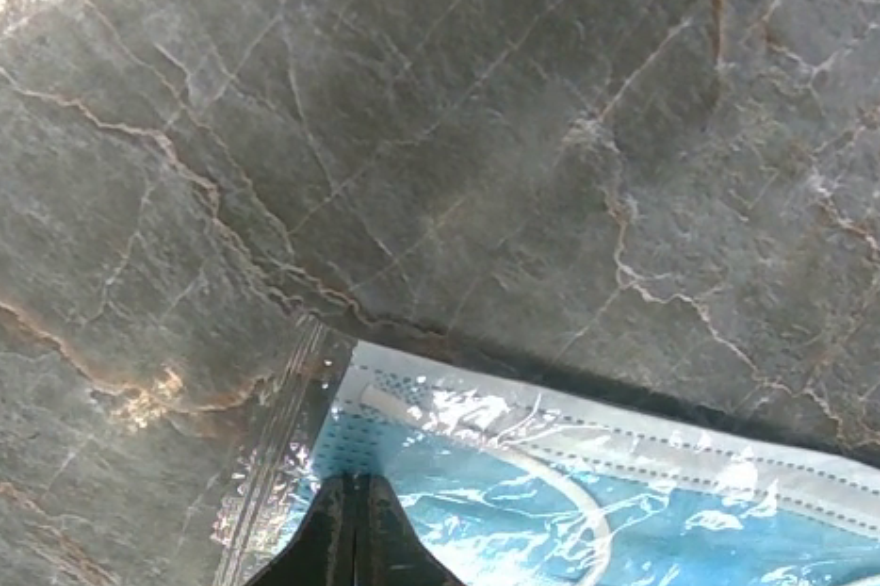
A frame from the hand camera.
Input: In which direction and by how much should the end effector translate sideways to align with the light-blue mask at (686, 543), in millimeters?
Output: Something like 66 mm right.
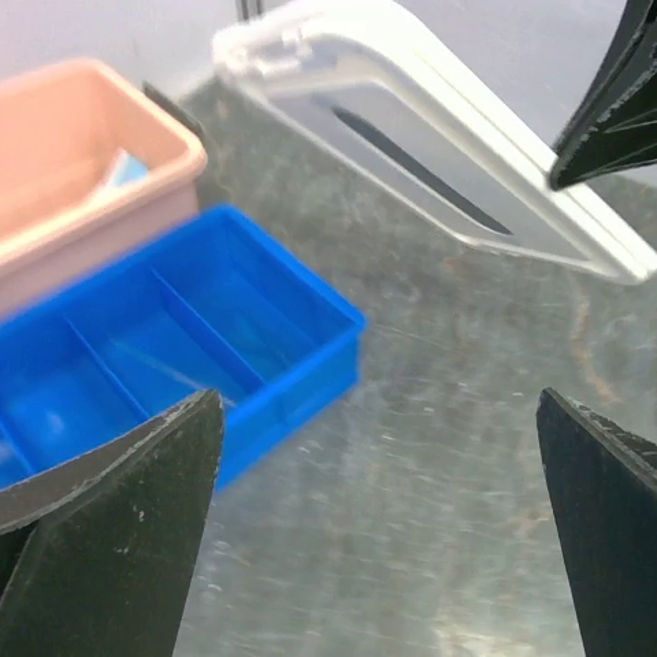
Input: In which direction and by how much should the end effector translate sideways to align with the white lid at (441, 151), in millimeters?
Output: Something like 33 mm right.
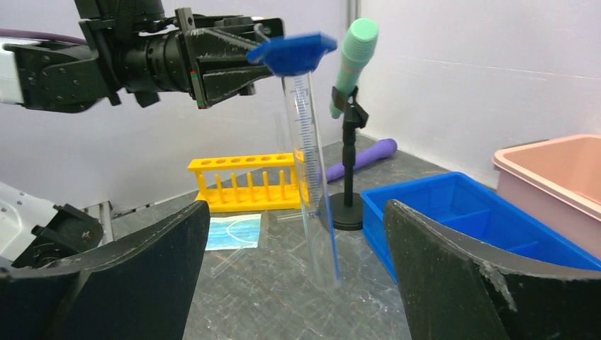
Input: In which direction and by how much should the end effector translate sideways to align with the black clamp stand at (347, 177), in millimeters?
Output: Something like 90 mm right.
